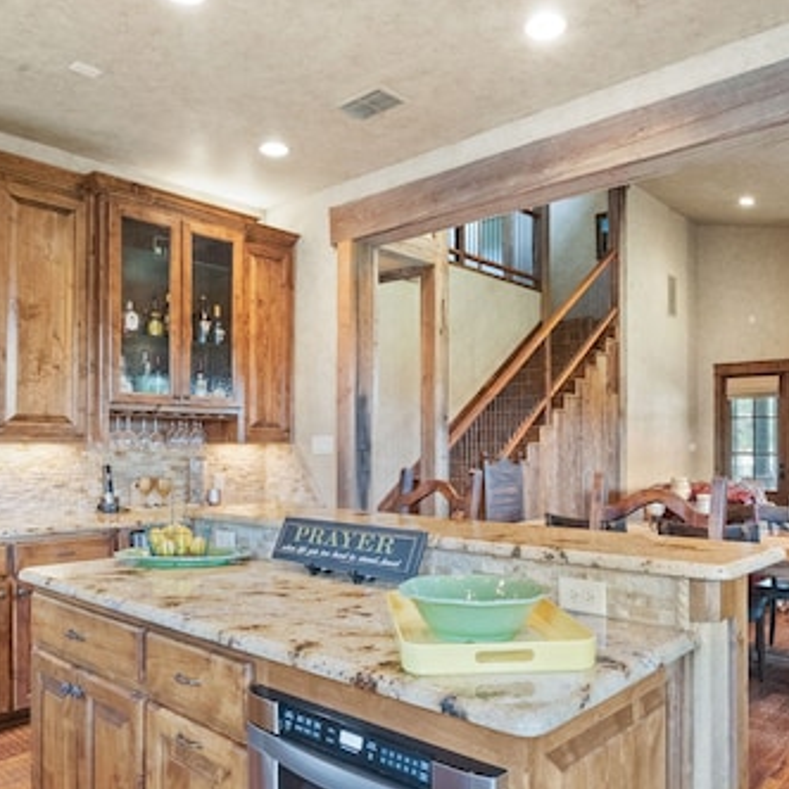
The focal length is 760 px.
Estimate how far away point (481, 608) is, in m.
1.396
